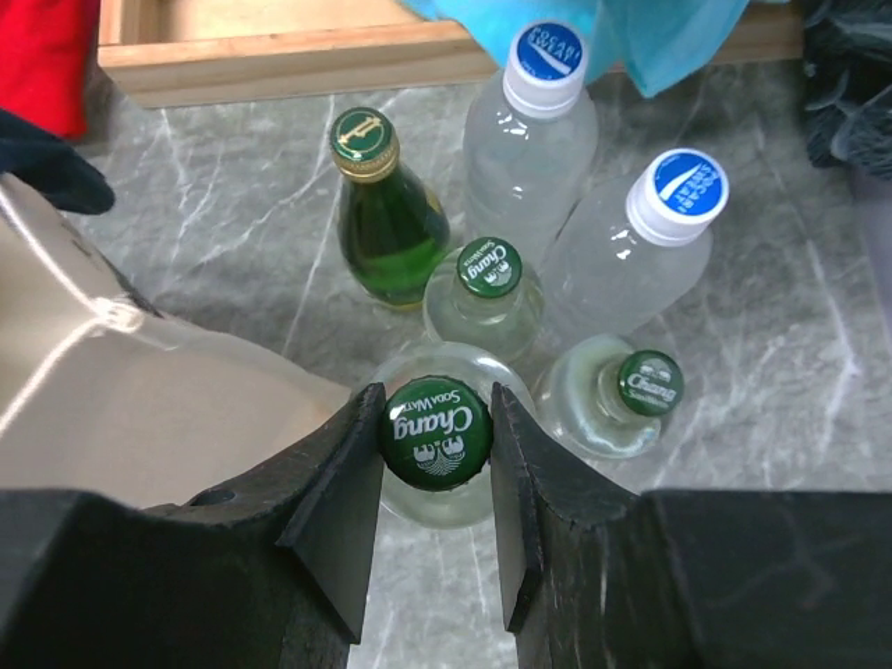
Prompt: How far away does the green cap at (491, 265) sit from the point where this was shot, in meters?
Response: About 0.227 m from the camera.

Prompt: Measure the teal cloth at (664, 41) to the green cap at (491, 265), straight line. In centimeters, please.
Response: Roughly 10.2 cm.

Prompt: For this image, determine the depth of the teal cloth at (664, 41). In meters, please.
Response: Around 0.193 m.

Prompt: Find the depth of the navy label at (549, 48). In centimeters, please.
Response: Its depth is about 20.5 cm.

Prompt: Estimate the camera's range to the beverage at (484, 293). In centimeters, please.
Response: Looks like 22.5 cm.

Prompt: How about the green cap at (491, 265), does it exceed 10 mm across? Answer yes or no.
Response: Yes

